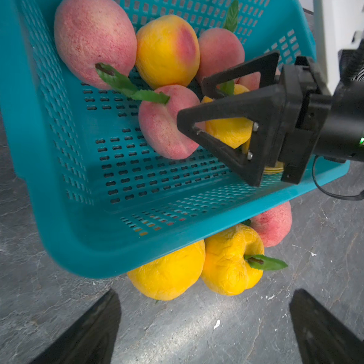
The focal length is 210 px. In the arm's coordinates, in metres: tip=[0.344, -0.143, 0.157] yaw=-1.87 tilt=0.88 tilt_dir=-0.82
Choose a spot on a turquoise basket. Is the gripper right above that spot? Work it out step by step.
Turquoise basket: at (17, 124)
Where the gripper would land: (149, 274)
Gap right in the image ~ -0.089 m
Gap up in the image ~ 0.081 m
Image right, in the arm's axes = (cos(yaw), sin(yaw)) = (cos(-1.87), sin(-1.87)) = (-0.295, -0.956)
Image up, in the arm's axes = (-sin(yaw), cos(yaw)) = (0.956, -0.295)
Move = gap right * image right + gap up * image up = -0.089 * (-0.295, -0.956) + 0.081 * (0.956, -0.295) = (0.104, 0.061) m
New position = tip + move = (0.344, -0.143) + (0.104, 0.061) = (0.448, -0.082) m
Length of the move = sqrt(0.104**2 + 0.061**2) = 0.121 m
Lined up (within 0.02 m)? 0.121 >= 0.02, so no
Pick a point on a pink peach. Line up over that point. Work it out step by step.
Pink peach: at (163, 124)
Where the gripper would land: (149, 274)
Gap right in the image ~ 0.003 m
Gap up in the image ~ 0.126 m
Image right, in the arm's axes = (cos(yaw), sin(yaw)) = (cos(-1.87), sin(-1.87)) = (-0.295, -0.956)
Image up, in the arm's axes = (-sin(yaw), cos(yaw)) = (0.956, -0.295)
Move = gap right * image right + gap up * image up = 0.003 * (-0.295, -0.956) + 0.126 * (0.956, -0.295) = (0.120, -0.040) m
New position = tip + move = (0.344, -0.143) + (0.120, -0.040) = (0.464, -0.183) m
Length of the move = sqrt(0.120**2 + (-0.040)**2) = 0.126 m
Lined up already (within 0.02 m)? 0.126 >= 0.02, so no
